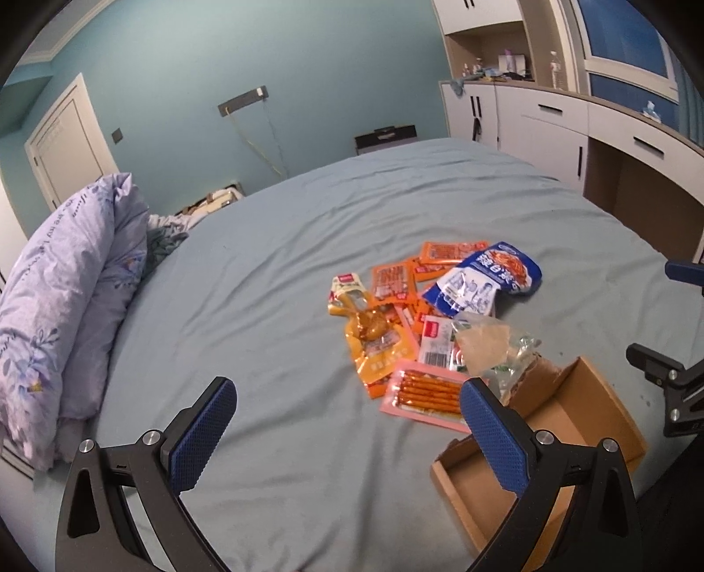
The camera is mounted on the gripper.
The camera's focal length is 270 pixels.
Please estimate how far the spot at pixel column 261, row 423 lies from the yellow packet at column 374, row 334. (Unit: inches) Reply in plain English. As the crow flies, the spot at pixel column 261, row 423 to the yellow packet at column 374, row 334 is 6.9 inches.
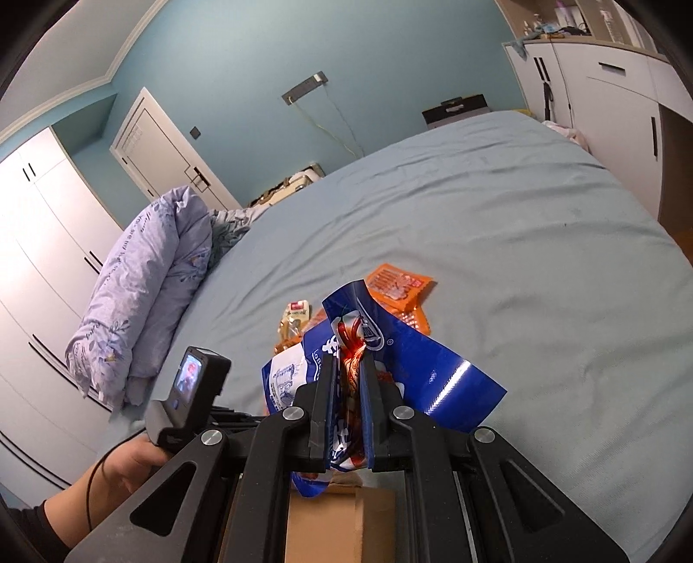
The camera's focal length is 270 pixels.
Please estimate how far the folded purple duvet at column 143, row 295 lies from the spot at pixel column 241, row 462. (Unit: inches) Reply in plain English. As the crow flies, the folded purple duvet at column 143, row 295 to the spot at pixel column 241, row 462 is 34.3 inches.
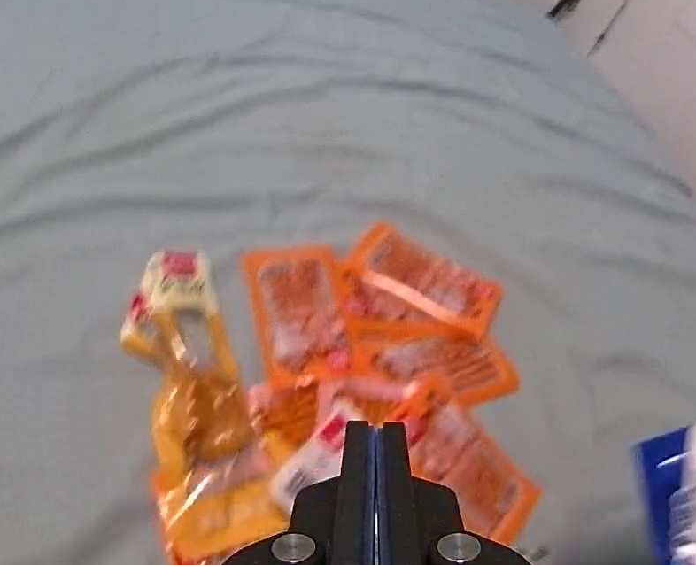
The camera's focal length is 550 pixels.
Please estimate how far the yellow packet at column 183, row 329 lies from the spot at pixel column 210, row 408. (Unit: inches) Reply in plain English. As the crow flies, the yellow packet at column 183, row 329 to the spot at pixel column 210, row 408 is 2.2 inches.
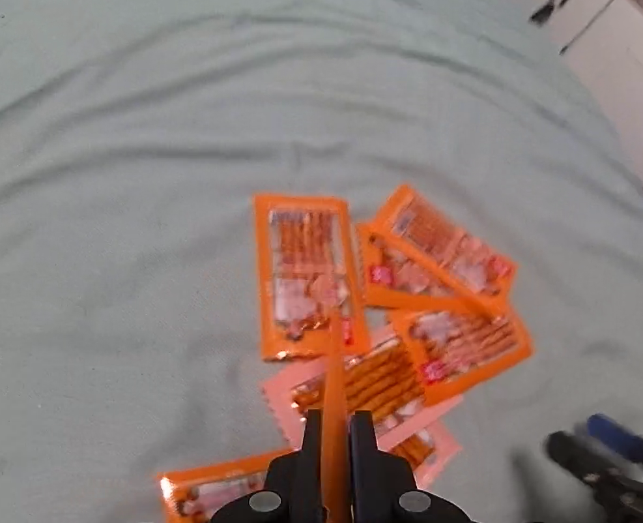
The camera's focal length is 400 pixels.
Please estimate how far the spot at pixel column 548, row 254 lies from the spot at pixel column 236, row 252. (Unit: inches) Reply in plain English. As the crow flies, the spot at pixel column 548, row 254 to the spot at pixel column 236, row 252 is 10.6 inches.
